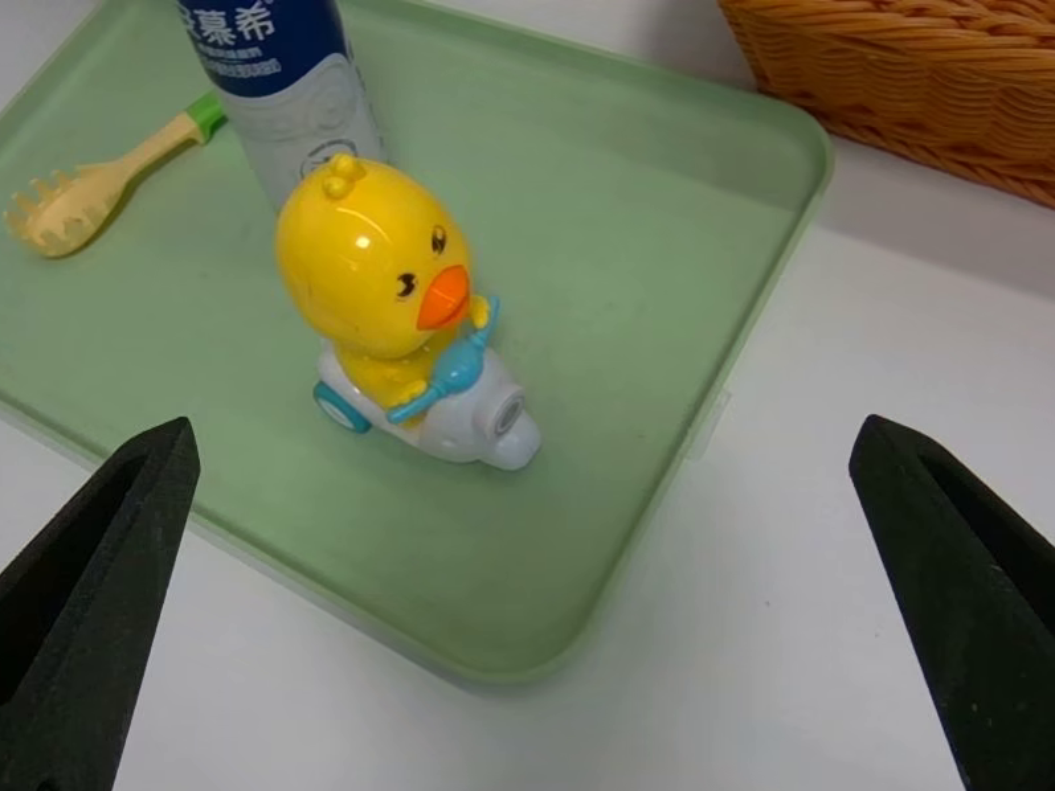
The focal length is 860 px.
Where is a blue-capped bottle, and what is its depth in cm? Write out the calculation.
Pixel: (273, 50)
Edges: (224, 106), (349, 49)
Apparent span = sqrt((349 - 224)**2 + (106 - 49)**2) = 137 px
Physical span ~ 4.5 cm
Depth = focal length * physical span / apparent span = 860 * 4.5 / 137 = 28.2 cm
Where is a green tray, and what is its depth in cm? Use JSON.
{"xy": [626, 176], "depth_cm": 36.3}
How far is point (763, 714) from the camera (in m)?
0.273
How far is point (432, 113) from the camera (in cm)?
39.6
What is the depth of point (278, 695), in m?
0.303
